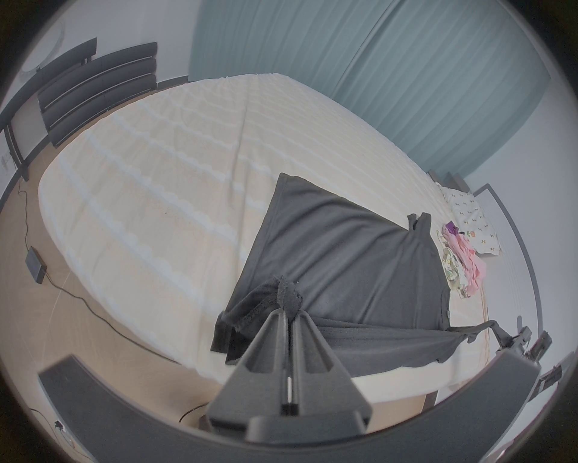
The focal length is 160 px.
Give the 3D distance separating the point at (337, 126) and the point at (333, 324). approximately 71 centimetres
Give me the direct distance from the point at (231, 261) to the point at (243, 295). approximately 4 centimetres
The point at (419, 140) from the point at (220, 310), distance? approximately 189 centimetres
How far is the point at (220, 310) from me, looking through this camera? approximately 15 centimetres
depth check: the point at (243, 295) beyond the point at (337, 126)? no
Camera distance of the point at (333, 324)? approximately 18 centimetres
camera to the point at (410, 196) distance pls approximately 54 centimetres
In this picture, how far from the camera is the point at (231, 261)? approximately 18 centimetres
